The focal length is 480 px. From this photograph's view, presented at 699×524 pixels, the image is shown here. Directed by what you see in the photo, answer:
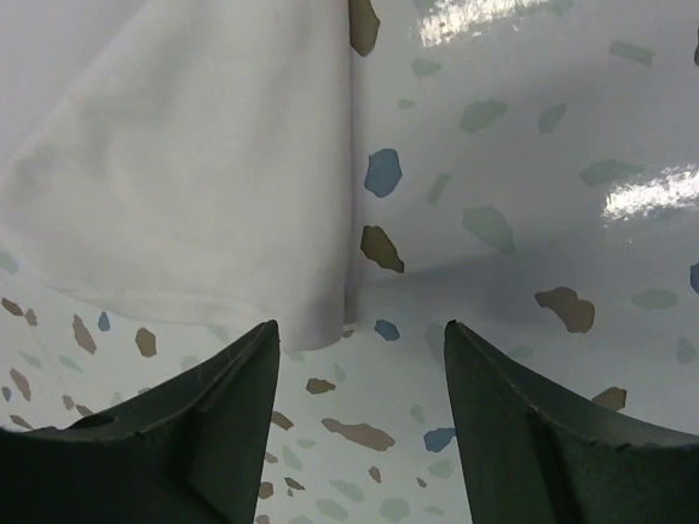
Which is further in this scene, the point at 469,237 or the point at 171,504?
the point at 469,237

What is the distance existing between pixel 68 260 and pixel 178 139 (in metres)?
0.091

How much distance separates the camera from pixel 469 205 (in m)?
0.147

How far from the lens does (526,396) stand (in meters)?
0.085

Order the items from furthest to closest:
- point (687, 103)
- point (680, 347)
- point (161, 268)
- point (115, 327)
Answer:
point (115, 327), point (161, 268), point (680, 347), point (687, 103)

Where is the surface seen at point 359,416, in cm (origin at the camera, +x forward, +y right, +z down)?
(19.1, 0.4, 6.3)

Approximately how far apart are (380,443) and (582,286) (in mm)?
102

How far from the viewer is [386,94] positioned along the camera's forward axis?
0.144 meters

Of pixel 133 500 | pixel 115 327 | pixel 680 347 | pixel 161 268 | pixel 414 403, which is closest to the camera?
pixel 133 500

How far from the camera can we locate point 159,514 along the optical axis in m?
0.064

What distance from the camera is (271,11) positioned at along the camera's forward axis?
148 mm

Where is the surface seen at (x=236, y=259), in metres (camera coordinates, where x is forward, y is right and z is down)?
(0.186, -0.044, -0.001)

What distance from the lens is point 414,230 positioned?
0.156 m

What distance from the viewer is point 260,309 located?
19.0 centimetres

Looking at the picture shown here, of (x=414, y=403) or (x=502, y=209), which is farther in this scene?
(x=414, y=403)

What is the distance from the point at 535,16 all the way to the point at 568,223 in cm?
5.7

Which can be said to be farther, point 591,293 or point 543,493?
point 591,293

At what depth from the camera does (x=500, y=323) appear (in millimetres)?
156

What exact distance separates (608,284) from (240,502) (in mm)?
118

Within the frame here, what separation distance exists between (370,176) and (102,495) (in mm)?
120

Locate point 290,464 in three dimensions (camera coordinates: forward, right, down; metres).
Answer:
(0.216, -0.027, 0.093)

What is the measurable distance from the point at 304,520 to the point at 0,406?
201 mm

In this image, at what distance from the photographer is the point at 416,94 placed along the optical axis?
14.1 centimetres
